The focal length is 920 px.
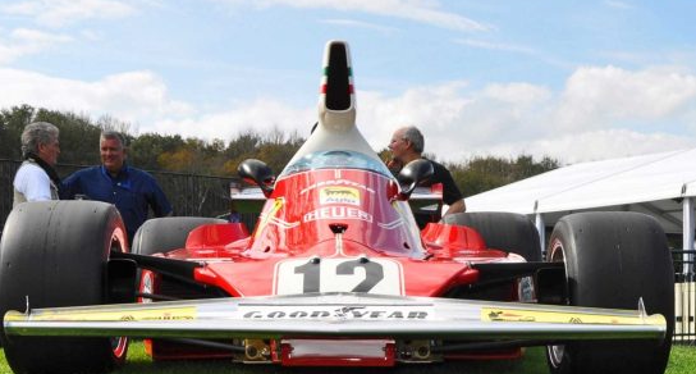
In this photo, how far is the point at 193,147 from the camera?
5276 cm

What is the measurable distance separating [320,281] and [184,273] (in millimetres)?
837

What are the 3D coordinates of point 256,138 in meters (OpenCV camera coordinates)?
(-5.31, -2.78, 53.54)

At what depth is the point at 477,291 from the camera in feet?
16.3

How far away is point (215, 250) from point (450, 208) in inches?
109

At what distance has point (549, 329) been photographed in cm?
350

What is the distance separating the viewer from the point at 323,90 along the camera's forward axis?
19.5 feet

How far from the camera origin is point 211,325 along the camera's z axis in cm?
344

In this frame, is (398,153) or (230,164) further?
(230,164)

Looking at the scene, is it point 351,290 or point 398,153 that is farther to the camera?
point 398,153

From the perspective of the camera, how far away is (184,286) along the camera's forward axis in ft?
17.5

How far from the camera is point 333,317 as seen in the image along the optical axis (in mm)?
3566

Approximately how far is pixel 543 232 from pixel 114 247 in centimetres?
1860

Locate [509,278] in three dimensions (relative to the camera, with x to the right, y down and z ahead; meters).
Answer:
(0.83, 0.47, 4.70)

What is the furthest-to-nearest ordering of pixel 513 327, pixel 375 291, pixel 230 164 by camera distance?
pixel 230 164
pixel 375 291
pixel 513 327

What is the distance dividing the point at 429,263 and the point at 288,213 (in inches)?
43.2

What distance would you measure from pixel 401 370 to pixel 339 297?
1.42m

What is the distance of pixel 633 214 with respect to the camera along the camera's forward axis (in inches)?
185

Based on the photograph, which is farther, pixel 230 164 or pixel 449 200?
pixel 230 164

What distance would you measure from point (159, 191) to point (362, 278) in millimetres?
3725

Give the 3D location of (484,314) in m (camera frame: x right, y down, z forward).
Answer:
(0.54, 0.51, 3.66)

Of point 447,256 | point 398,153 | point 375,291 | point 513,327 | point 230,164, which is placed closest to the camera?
point 513,327

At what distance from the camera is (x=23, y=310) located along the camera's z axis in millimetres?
4350
